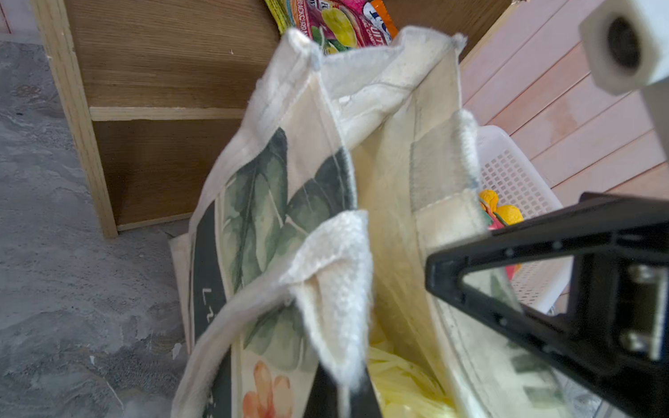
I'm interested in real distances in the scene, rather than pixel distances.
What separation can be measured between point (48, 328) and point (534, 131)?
80.0cm

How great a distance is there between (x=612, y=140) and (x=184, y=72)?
2.277ft

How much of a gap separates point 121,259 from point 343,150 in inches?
11.60

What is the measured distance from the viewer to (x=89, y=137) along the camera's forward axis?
19.0cm

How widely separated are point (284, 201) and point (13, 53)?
1.438ft

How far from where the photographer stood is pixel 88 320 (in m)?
0.271

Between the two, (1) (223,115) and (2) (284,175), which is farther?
(1) (223,115)

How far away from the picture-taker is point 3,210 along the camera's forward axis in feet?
0.912

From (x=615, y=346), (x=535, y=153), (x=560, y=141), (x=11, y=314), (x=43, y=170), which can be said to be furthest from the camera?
(x=535, y=153)

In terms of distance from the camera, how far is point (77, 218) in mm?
300

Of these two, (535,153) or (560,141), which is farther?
(535,153)

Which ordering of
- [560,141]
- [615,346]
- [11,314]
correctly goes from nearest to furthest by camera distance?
[615,346] < [11,314] < [560,141]

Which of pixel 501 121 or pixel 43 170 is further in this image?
pixel 501 121

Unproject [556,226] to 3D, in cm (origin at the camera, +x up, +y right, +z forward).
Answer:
(-0.6, 8.2, 11.0)

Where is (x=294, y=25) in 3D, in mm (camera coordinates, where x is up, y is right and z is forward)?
(155, -36, 264)

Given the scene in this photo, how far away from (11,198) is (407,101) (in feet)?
1.196

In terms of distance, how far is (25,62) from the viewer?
13.52 inches

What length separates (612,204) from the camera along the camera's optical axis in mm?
108

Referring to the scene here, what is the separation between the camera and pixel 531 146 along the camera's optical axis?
63.7 centimetres

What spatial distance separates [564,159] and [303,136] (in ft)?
2.230

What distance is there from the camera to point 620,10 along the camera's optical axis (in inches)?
3.88

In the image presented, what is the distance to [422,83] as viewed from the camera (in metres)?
0.159

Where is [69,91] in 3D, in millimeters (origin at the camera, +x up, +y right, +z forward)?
(59, -141, 160)
